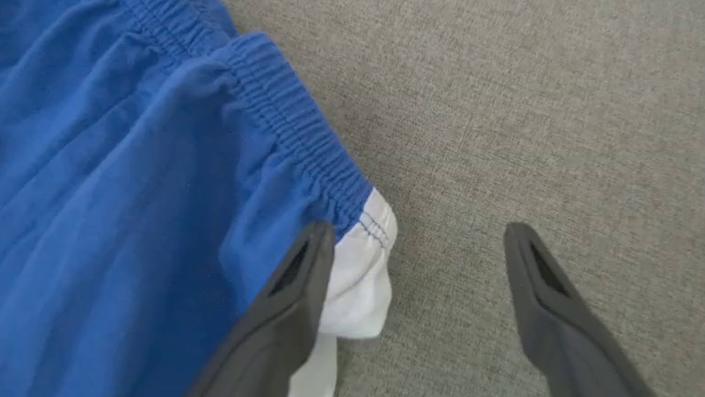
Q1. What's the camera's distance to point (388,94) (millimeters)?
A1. Approx. 183 mm.

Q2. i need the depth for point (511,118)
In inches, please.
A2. Approx. 7.0 in.

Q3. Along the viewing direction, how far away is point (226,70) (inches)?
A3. Approx. 5.0 in.

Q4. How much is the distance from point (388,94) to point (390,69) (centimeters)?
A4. Approx. 1.3 cm.

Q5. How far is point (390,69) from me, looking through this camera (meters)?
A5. Approx. 0.187 m.

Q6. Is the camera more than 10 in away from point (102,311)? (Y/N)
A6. N.

